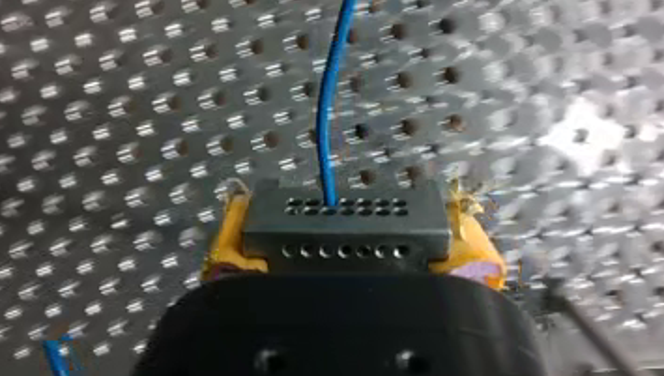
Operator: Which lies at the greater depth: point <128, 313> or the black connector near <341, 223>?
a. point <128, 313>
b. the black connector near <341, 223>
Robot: a. point <128, 313>
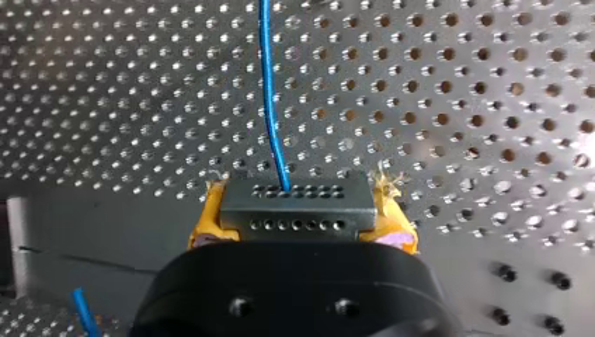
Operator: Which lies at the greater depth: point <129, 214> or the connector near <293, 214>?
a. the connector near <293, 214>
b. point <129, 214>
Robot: b. point <129, 214>
